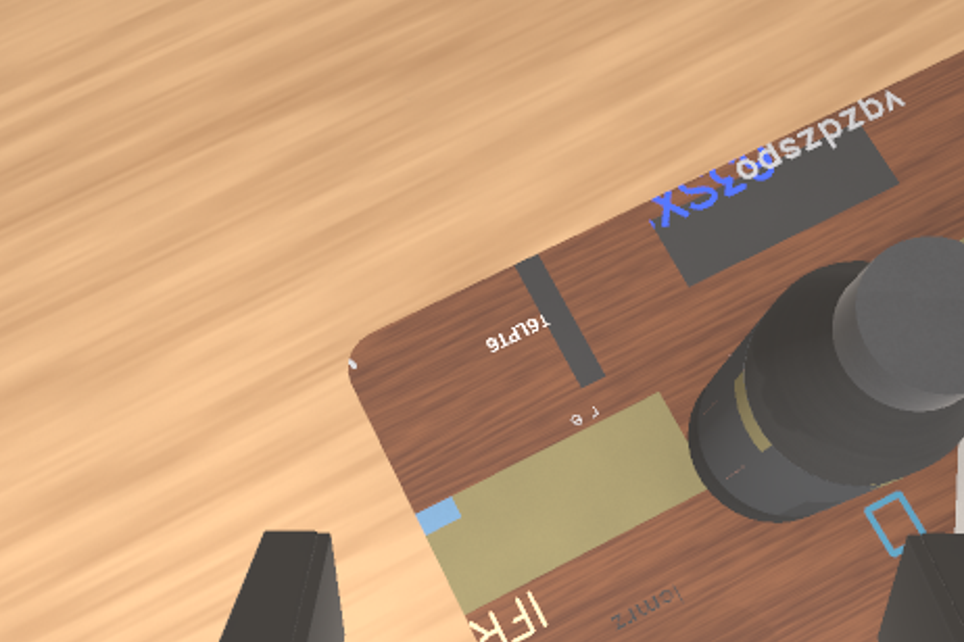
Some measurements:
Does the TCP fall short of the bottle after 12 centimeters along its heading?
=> nope
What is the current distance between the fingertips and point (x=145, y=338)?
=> about 20.6 centimeters
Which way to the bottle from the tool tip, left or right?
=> right
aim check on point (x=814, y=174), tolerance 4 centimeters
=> nope
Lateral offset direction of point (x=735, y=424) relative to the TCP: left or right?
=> right
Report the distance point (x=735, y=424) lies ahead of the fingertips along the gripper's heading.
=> about 9.6 centimeters
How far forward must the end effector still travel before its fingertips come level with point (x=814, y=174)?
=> about 20.0 centimeters
